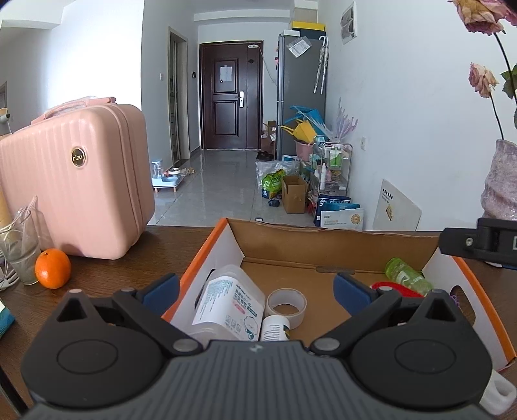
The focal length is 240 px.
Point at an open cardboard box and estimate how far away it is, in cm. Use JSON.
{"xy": [323, 245], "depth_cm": 31.6}
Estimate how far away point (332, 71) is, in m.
2.126
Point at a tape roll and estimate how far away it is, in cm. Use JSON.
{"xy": [286, 305], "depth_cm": 27.1}
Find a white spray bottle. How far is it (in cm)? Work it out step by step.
Location: (275, 327)
Edges: (261, 328), (290, 328)
Span in pixels = 290 - 261 = 29 px
Real span ≈ 2.8 cm
Distance = focal length * real span / span in pixels = 240 * 2.8 / 29 = 23.2 cm
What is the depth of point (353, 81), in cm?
160.9
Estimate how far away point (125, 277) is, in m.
0.306
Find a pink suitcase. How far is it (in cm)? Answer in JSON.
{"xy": [77, 180], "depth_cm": 25.6}
